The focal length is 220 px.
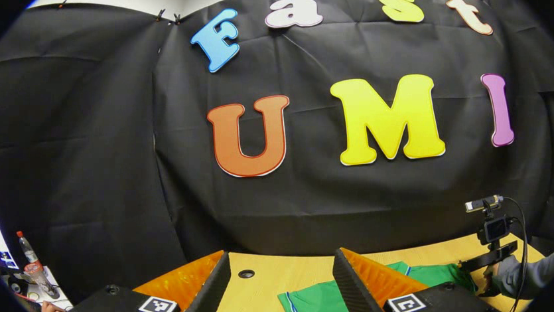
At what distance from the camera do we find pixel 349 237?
0.599 m

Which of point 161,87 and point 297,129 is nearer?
point 297,129

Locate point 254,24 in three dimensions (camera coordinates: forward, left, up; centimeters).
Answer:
(76.0, 10.2, 65.2)

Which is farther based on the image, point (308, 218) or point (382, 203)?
point (308, 218)

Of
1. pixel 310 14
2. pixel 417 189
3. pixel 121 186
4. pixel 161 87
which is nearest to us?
pixel 417 189

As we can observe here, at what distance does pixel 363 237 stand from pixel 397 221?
0.124 metres

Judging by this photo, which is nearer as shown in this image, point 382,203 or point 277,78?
point 382,203

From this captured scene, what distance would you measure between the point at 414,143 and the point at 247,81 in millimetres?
624

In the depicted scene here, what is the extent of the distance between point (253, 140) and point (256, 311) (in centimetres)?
58.3

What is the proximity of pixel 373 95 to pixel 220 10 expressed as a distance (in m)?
0.916

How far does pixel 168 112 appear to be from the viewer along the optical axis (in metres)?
0.763

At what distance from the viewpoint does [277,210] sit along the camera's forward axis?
0.666 m

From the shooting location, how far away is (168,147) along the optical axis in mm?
744

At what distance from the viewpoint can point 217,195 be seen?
728 mm

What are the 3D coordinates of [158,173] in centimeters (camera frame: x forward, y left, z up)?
(74.8, 47.3, -7.3)

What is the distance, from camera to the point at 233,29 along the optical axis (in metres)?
0.795

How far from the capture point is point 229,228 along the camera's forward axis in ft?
2.349

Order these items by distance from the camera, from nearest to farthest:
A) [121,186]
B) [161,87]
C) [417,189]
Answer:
[417,189]
[121,186]
[161,87]

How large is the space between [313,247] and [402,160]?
0.426 metres

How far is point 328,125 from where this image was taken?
25.09 inches

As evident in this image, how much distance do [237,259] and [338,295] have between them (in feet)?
1.251

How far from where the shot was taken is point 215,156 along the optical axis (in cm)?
74.0

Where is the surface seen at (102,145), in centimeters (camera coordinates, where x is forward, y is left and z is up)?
(56.9, 62.5, 5.3)
